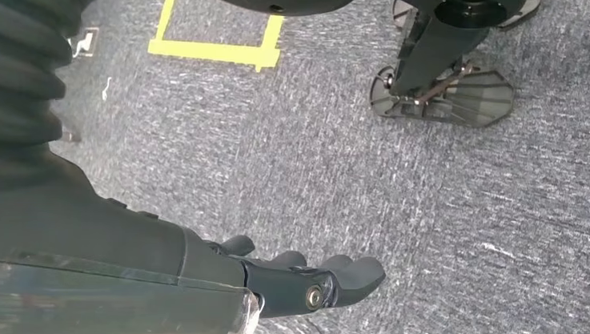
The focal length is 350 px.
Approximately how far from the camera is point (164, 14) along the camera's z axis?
3.429 ft

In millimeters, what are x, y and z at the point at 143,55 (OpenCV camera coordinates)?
(-475, -350, 1074)

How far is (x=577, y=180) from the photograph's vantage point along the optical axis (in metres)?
0.458

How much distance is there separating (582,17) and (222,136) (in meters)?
0.688

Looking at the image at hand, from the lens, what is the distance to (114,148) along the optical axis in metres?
1.098

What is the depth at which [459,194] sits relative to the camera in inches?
20.97

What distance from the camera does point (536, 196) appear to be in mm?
480

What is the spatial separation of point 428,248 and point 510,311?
133 mm

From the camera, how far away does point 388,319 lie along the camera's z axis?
1.866 ft

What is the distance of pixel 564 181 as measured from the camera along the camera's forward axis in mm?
466

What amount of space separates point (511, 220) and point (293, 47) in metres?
0.525

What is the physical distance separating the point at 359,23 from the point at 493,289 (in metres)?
0.511

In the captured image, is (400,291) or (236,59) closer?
(400,291)

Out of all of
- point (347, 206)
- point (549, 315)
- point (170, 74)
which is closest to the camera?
point (549, 315)

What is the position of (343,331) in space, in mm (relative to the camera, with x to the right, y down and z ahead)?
(86, 291, 607)

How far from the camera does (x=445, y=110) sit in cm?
54.3

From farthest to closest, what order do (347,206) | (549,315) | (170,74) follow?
(170,74), (347,206), (549,315)

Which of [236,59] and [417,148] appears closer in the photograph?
[417,148]

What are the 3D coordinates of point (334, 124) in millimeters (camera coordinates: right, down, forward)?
(75, -82, 668)

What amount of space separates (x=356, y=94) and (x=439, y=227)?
0.907 ft

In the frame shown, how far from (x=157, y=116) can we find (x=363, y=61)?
0.631 m

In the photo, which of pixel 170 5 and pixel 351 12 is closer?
pixel 351 12

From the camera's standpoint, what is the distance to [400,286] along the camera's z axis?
0.564 metres
